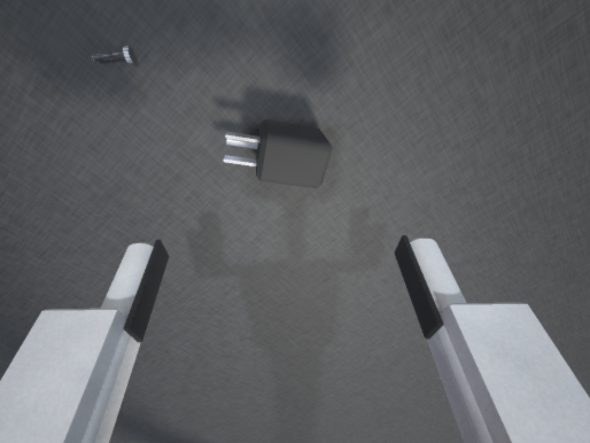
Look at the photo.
> Can you measure the plug at (285, 153) to the bolt at (118, 55)? No need to be exact.
~4 inches
> Please tell me the depth of the bolt at (118, 55) as seen from the camera. No need to be exact.
~5 inches
> Between the spot at pixel (170, 218) and the plug at (285, 153), what's closest to the camera?
The plug at (285, 153)
